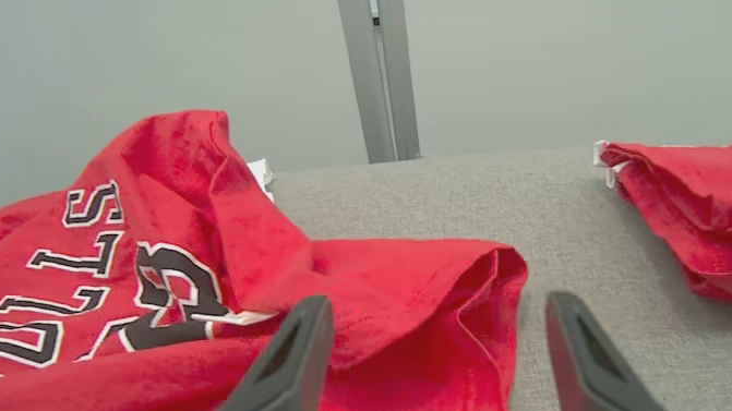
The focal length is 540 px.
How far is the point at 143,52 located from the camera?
737mm

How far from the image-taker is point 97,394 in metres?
0.211

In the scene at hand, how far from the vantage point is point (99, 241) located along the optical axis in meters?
0.316

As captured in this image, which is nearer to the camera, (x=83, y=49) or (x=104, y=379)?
(x=104, y=379)

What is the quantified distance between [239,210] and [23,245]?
0.506ft

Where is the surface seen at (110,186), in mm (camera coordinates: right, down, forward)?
(-141, -9, 317)

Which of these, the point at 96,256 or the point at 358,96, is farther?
the point at 358,96

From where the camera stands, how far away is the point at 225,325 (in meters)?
0.231

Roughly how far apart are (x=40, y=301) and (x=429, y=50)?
522 mm

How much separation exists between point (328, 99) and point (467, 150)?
19.6cm

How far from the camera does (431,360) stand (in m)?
0.219

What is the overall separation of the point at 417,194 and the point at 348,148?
394 mm

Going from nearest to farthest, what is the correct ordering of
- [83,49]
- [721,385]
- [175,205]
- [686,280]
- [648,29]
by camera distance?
[721,385], [686,280], [175,205], [648,29], [83,49]

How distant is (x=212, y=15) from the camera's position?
2.311 ft

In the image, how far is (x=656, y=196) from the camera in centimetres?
26.9

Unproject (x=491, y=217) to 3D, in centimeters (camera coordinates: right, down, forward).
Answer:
(7.9, 0.8, 33.1)

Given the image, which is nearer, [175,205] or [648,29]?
[175,205]

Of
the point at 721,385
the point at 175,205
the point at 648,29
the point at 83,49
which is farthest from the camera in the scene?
the point at 83,49

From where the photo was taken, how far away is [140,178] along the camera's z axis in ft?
1.008

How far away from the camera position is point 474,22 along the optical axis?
0.664m

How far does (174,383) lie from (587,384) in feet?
0.588

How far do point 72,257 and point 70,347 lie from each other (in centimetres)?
7.0

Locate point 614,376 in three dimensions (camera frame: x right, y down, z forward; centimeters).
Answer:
(4.0, 2.7, 8.0)
